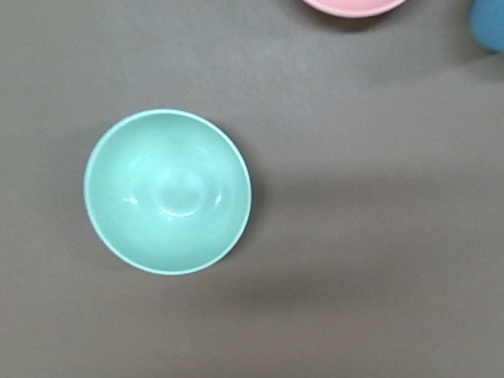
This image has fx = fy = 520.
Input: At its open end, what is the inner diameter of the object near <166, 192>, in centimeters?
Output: 12 centimetres
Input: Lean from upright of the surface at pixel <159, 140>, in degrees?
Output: 49 degrees
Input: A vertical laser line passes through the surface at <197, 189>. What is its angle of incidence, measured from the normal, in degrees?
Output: 6 degrees
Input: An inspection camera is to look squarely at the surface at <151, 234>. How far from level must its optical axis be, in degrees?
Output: 43 degrees
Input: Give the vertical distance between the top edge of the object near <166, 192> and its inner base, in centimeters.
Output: 4 centimetres
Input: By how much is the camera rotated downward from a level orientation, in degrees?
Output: 82 degrees
